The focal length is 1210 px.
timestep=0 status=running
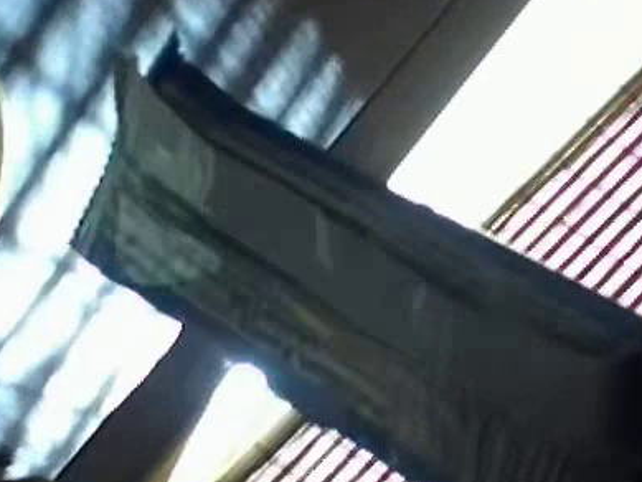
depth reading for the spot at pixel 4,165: 0.32 m
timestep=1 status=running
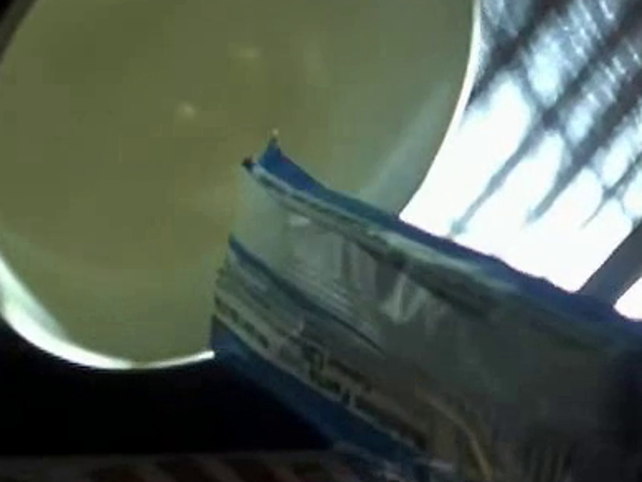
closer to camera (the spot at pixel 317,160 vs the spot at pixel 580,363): The spot at pixel 580,363
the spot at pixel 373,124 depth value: 0.28 m
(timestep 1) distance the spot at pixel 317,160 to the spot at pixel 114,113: 0.05 m
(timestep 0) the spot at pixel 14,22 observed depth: 0.40 m
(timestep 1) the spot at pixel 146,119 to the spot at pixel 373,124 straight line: 0.05 m
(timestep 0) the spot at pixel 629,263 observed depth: 1.18 m
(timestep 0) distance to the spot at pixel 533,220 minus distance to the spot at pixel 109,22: 0.78 m
